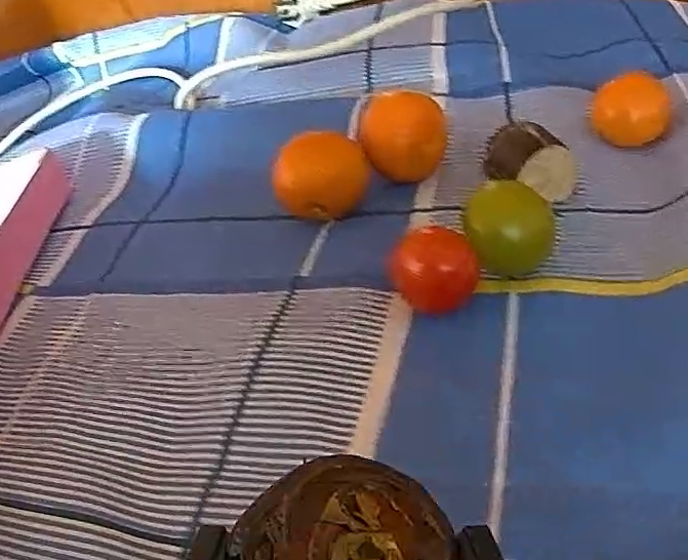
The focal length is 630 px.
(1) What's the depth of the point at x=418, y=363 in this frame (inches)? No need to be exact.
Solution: Close to 8 inches.
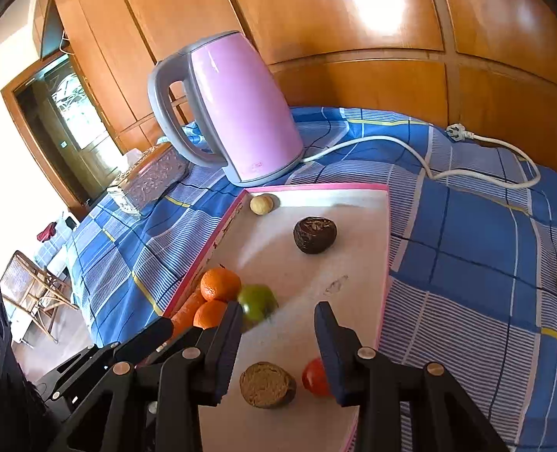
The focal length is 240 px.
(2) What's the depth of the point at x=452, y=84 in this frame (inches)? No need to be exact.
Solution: Close to 10 inches.
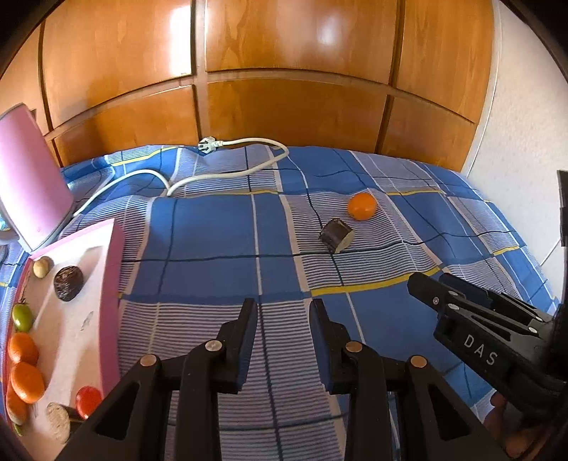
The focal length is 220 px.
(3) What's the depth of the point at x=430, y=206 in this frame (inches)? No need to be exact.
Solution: Close to 12 inches.
